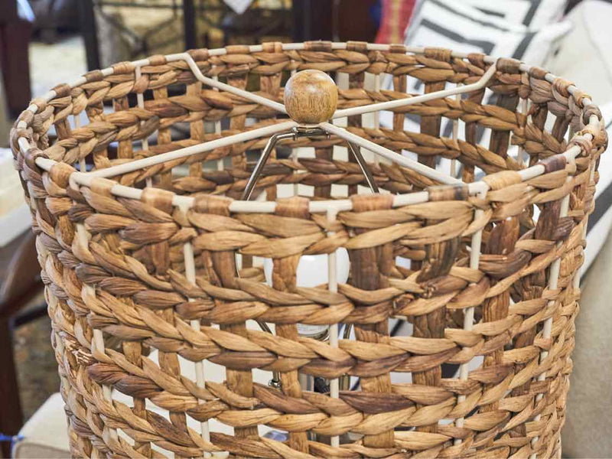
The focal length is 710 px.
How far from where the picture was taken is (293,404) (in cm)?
38

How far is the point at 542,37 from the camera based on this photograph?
1035 mm

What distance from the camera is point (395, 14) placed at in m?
1.76

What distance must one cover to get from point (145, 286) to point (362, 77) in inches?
16.4

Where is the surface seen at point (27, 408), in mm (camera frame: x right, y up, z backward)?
(-653, -420, -1650)

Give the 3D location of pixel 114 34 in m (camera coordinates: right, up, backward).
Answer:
(-0.63, 0.64, -2.33)

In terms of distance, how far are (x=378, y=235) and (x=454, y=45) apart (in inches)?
35.6

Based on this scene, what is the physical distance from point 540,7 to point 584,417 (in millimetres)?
725

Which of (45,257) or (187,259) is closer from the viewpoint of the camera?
(187,259)

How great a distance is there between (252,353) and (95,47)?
7.19ft

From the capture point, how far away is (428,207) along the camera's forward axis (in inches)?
13.7

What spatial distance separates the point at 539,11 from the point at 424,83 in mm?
618

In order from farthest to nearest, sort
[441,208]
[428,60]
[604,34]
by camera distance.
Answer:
[604,34] > [428,60] > [441,208]

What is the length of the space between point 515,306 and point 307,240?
139mm

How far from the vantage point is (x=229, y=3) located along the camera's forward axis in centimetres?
199

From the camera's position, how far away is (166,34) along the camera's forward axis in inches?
89.5

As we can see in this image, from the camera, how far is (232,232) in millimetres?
347

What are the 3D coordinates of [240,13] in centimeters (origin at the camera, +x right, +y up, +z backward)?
(-20, 66, -215)

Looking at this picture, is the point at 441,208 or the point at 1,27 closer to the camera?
the point at 441,208

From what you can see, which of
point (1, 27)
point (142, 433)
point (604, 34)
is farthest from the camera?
point (1, 27)

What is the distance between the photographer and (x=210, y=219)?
35 centimetres

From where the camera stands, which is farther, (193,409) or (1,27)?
(1,27)

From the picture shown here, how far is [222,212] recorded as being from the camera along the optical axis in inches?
13.7
